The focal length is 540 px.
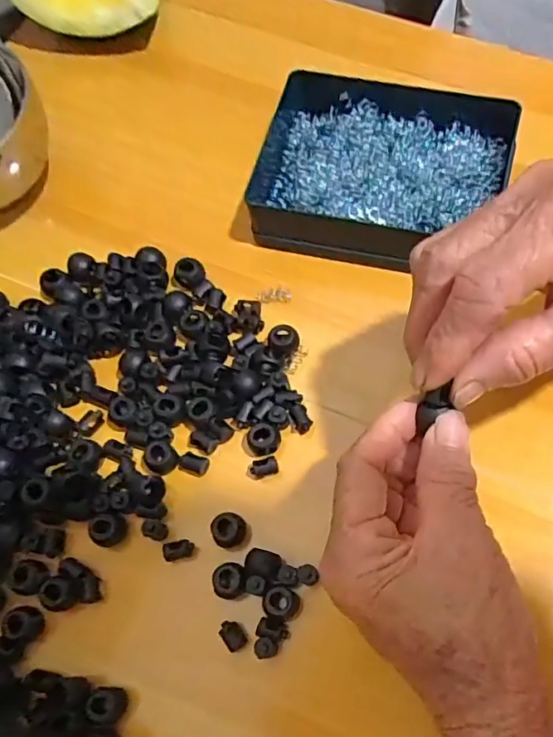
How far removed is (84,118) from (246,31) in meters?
0.13

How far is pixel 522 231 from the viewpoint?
18.1 centimetres

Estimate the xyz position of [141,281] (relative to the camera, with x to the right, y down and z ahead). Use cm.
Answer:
(-7.6, -4.6, 35.7)

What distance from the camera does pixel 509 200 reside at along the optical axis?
0.20 m

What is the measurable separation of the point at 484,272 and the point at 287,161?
0.23m

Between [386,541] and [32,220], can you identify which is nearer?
[386,541]

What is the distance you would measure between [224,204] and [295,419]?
164 millimetres

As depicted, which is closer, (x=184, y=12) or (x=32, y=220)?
(x=32, y=220)

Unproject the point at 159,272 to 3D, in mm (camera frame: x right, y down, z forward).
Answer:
(-66, -52, 358)

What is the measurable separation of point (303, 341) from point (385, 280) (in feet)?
0.22

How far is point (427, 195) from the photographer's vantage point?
34.3 cm

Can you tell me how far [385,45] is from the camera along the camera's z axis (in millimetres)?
435

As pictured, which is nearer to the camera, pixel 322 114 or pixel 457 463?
pixel 457 463

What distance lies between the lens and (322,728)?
227 mm

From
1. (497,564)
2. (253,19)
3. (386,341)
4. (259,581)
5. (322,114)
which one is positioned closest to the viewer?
(497,564)

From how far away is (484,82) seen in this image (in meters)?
0.39

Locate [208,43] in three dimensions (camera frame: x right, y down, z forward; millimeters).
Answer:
(-41, -223, 459)

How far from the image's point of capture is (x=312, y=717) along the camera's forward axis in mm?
230

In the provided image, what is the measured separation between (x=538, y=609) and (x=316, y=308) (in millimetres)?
210

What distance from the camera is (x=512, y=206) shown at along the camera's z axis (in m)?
0.20

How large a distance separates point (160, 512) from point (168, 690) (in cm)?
9.0

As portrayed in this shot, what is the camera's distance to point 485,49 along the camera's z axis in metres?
0.41

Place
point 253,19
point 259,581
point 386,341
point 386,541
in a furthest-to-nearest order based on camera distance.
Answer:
point 253,19, point 386,341, point 259,581, point 386,541
